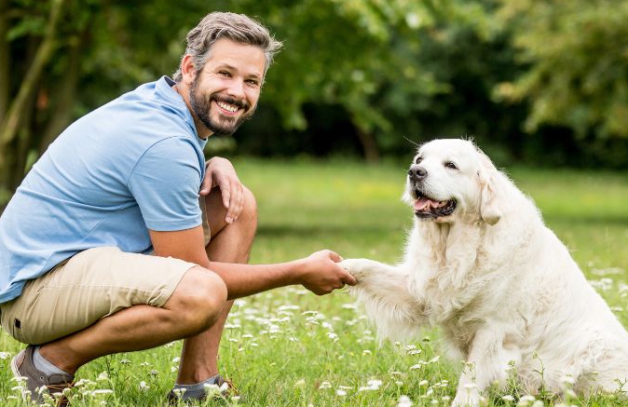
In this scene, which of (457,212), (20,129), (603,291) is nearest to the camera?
(457,212)

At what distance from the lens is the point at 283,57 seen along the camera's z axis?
13.2m

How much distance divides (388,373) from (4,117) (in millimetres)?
10245

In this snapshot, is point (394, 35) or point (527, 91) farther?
point (394, 35)

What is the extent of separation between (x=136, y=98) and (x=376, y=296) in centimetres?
157

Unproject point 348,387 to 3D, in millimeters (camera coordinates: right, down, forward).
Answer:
(150, 814, 4006)

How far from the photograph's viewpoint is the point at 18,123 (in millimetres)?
13110

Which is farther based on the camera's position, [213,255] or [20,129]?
[20,129]

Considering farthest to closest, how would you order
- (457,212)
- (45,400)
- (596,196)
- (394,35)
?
(394,35)
(596,196)
(457,212)
(45,400)

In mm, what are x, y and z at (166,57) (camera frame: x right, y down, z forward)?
(-2493, -2470, 15325)

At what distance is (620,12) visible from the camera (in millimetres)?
14669

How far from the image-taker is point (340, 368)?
4.80 m

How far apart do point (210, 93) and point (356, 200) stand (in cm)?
1689

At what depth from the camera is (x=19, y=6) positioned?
13.6m

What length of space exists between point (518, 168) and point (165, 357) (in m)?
28.5

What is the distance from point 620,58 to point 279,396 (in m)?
12.7

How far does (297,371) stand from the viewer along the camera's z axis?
4731mm

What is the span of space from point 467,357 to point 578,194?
19.5 m

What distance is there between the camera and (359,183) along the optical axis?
25.2 metres

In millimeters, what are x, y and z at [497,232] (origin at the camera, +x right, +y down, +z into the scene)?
(886, 140, 4405)

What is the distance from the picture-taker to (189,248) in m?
3.81

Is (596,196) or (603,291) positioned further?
(596,196)

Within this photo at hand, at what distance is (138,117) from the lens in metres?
3.79
